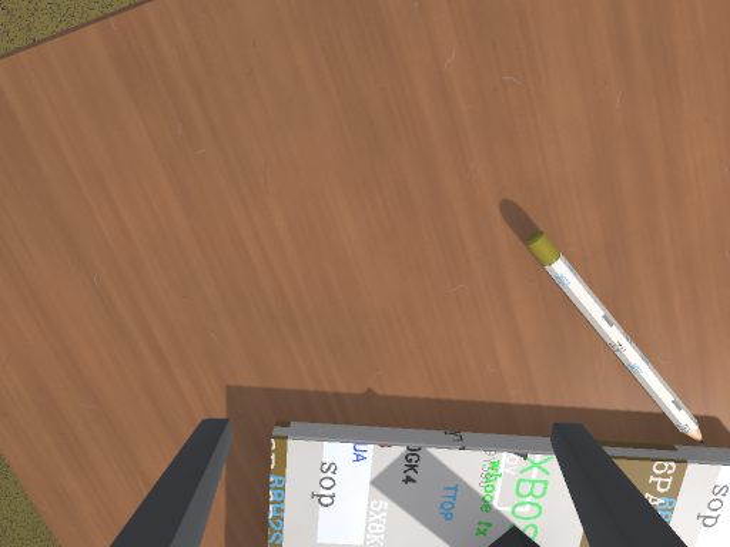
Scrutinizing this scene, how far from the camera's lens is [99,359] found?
0.691 ft

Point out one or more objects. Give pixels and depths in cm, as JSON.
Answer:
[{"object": "pencil", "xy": [612, 332], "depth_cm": 20.4}]

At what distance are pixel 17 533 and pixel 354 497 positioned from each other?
108.3 cm

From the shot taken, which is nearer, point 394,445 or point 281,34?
point 281,34

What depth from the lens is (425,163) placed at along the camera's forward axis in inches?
7.51

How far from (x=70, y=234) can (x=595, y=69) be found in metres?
0.199

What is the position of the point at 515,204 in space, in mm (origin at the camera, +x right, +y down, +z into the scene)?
(56, -26, 196)

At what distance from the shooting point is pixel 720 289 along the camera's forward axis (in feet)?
0.681

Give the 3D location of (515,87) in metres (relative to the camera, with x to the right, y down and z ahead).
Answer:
(0.053, -0.065, 0.184)

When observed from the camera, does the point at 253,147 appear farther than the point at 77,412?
No

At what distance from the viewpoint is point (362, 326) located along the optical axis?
0.209 m

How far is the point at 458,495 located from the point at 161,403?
0.130m

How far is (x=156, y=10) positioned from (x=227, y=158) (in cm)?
5.2

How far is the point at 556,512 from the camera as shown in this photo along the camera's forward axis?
223mm

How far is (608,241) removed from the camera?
0.201m

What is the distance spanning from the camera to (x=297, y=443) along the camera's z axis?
0.691 feet

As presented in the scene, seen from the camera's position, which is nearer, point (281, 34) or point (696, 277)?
point (281, 34)

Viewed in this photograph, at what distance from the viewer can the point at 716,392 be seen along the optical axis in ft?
0.725
